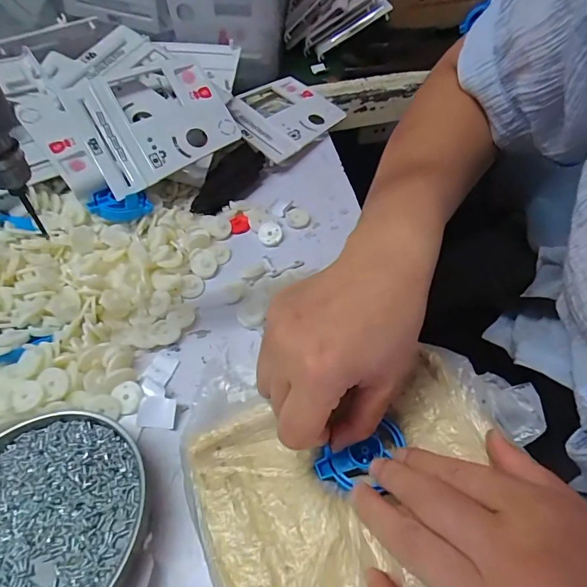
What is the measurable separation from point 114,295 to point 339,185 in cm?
25.0

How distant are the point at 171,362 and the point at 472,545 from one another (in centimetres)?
23.5

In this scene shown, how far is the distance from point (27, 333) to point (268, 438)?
206 millimetres

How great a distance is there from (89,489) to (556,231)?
2.783ft

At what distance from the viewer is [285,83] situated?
54.1 centimetres

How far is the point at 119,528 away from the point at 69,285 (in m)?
0.193

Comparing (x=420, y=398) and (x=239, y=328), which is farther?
(x=239, y=328)

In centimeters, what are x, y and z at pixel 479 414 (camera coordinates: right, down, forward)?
(11.2, 7.3, 25.0)

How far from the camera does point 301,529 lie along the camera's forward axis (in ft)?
0.738

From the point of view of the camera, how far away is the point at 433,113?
1.026 feet

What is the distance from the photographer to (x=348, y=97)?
1.788 feet

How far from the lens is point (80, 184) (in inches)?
15.16

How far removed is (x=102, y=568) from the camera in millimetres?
235

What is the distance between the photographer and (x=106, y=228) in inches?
15.24

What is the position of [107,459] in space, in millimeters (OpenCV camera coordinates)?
(-120, 108, 269)

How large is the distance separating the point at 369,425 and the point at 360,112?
45.4 cm

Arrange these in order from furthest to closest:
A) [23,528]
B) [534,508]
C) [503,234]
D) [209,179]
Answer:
[503,234], [209,179], [23,528], [534,508]

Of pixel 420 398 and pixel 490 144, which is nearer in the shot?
pixel 420 398

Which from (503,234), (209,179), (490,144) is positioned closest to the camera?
(490,144)

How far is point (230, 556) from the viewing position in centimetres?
22.0

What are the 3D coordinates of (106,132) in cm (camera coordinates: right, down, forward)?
(-17.5, -15.1, 38.9)

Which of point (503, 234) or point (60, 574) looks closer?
point (60, 574)

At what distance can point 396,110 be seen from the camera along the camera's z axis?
0.571m
